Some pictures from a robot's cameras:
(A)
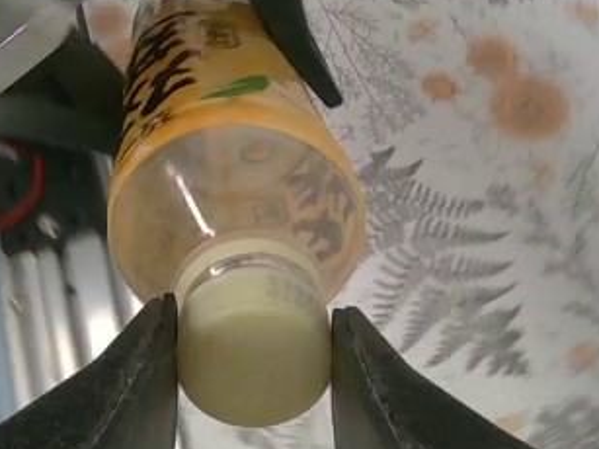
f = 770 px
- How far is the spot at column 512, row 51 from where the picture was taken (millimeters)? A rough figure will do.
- 491 mm.
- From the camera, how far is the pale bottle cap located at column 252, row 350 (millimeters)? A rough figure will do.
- 137 mm.
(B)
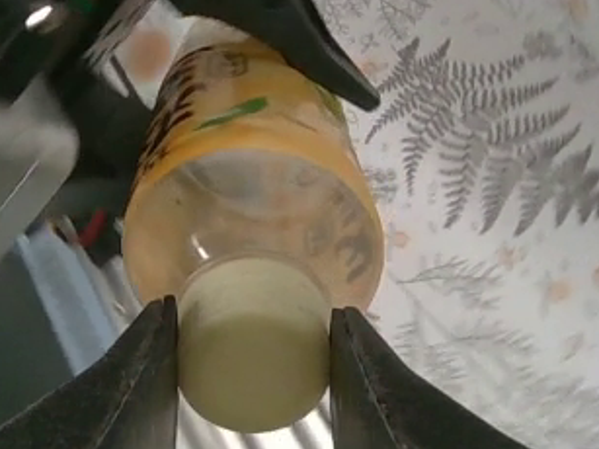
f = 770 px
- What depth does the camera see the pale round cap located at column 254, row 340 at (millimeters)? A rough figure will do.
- 143 mm.
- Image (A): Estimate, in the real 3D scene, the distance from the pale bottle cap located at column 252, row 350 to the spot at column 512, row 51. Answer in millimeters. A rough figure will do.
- 404 mm.
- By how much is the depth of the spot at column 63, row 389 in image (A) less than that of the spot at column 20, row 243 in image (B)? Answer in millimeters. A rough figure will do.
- 453 mm.
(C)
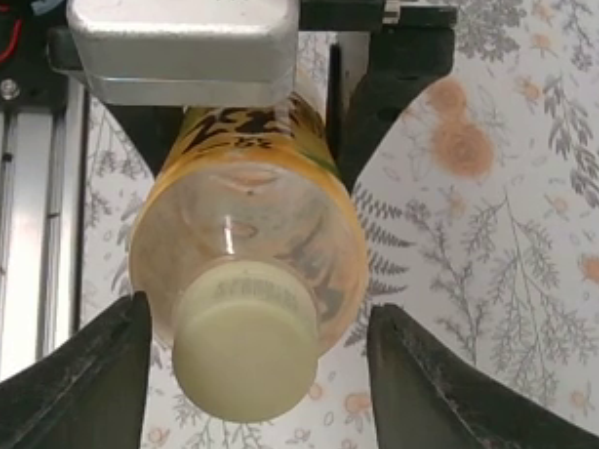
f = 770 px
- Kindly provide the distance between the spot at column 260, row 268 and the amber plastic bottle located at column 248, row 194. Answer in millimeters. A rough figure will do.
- 24 mm.
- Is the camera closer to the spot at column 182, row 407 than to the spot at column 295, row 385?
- Nope.
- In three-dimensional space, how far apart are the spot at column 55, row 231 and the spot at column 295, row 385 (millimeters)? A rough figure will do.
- 344 mm.
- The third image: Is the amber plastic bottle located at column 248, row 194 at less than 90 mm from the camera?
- Nope.
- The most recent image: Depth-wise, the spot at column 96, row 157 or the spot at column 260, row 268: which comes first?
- The spot at column 260, row 268.
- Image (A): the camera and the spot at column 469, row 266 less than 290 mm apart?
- Nope.
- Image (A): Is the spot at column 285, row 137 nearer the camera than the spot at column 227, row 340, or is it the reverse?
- The spot at column 227, row 340.
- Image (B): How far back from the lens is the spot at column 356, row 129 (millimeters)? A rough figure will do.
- 465 mm.
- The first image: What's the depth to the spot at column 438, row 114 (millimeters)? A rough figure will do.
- 481 mm.
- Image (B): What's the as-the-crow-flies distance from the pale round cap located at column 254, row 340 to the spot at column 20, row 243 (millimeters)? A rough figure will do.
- 450 mm.
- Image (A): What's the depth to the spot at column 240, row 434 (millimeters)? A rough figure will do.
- 425 mm.
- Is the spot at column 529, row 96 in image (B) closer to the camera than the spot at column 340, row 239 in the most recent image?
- Nope.
